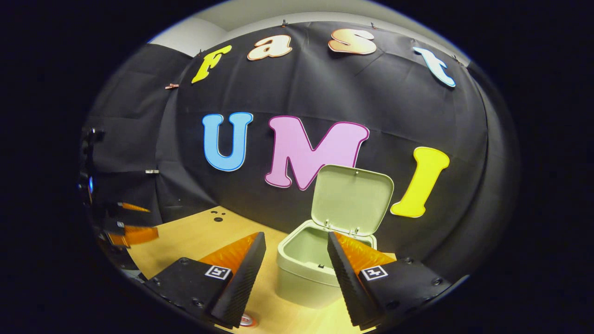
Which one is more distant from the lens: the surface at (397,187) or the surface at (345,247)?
The surface at (397,187).
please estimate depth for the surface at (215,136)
60.3 cm.
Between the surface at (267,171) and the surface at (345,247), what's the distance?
50.1 cm.
